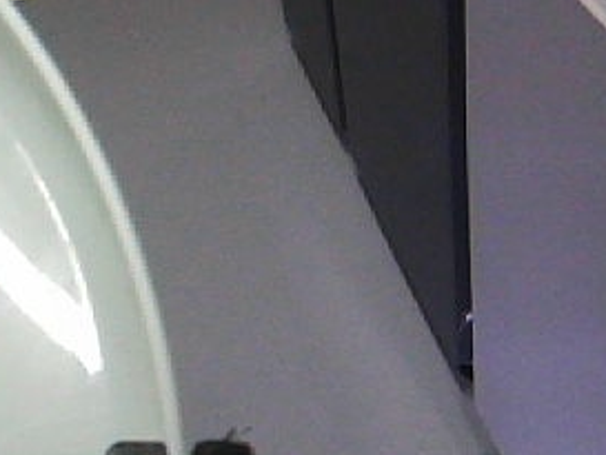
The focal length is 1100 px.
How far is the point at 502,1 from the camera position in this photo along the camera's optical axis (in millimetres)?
845

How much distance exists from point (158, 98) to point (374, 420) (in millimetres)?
861

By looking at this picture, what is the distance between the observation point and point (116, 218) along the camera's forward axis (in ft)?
0.407

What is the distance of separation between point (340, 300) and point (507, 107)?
2.377 ft

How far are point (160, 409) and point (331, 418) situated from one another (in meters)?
1.329

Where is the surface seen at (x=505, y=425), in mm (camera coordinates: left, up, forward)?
(-213, -211, 1195)

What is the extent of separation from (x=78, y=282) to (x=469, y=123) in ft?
2.935

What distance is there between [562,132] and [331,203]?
959 mm

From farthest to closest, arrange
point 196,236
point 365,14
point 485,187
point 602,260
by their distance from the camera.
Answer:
point 196,236
point 365,14
point 485,187
point 602,260

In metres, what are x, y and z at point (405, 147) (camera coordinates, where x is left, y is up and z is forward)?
(-0.124, 0.098, 1.373)

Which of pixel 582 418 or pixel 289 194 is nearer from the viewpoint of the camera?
pixel 582 418

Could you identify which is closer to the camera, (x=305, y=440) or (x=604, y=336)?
(x=604, y=336)

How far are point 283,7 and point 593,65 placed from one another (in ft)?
5.109

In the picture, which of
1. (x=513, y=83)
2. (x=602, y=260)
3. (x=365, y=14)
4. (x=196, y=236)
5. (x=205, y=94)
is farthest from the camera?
(x=205, y=94)

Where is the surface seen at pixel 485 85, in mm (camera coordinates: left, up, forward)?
(-150, 119, 941)

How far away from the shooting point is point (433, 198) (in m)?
1.301

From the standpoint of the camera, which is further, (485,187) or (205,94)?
(205,94)

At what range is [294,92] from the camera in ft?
6.549

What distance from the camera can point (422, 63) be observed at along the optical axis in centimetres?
118.6

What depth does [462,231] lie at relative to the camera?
125.5 centimetres

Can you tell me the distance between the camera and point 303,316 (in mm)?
1581

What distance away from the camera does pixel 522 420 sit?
1116 mm

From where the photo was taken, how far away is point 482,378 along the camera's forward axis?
1.228 metres
